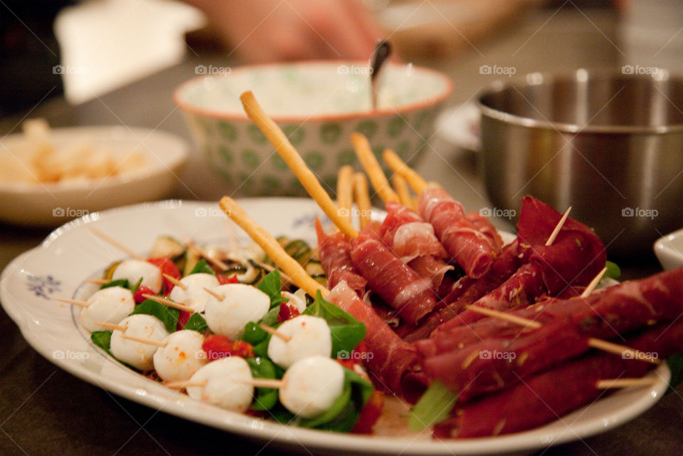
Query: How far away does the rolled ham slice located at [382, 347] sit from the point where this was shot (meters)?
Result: 0.386
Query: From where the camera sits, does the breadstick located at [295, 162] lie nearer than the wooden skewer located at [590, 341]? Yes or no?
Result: no
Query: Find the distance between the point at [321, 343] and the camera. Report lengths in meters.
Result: 0.369
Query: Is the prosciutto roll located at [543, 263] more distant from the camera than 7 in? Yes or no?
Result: yes
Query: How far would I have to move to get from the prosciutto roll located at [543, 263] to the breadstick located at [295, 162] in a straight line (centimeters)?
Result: 12.6
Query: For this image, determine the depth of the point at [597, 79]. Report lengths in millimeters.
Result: 575
